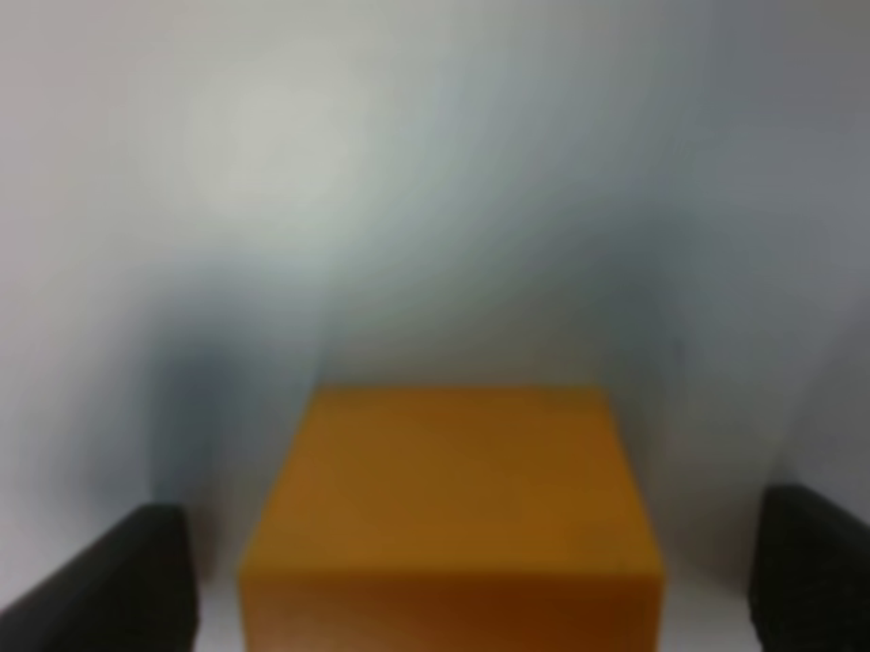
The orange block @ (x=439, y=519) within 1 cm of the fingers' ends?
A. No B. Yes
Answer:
A
